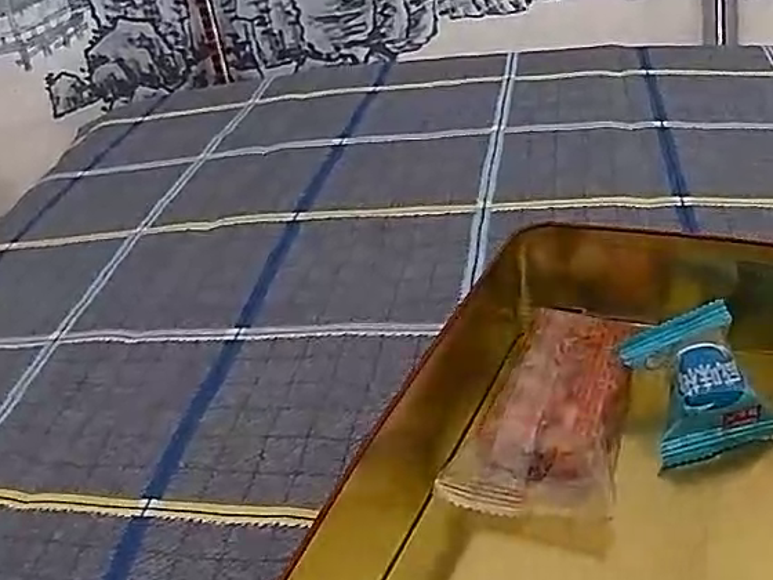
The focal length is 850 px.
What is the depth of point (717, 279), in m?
0.30
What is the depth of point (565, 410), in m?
0.28
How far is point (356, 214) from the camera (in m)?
0.46
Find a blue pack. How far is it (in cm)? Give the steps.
Position in the image: (717, 416)
Opposite edges: (674, 319), (723, 453)
Apparent size = sqrt((723 - 674)**2 + (453 - 319)**2) = 143 px
Physical size ~ 5.0 cm
Depth = focal length * physical size / apparent size = 850 * 5.0 / 143 = 29.7 cm
